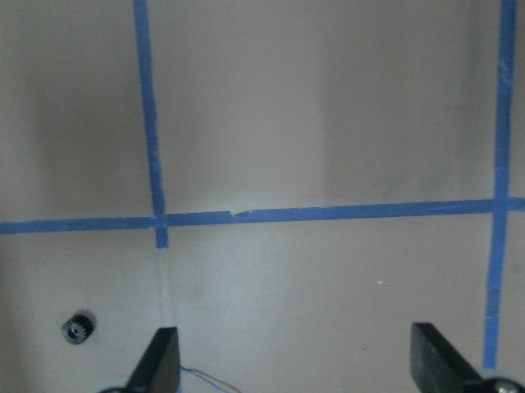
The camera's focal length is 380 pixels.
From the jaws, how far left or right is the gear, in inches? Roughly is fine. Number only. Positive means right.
-6
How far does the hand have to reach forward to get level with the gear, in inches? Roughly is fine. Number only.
5
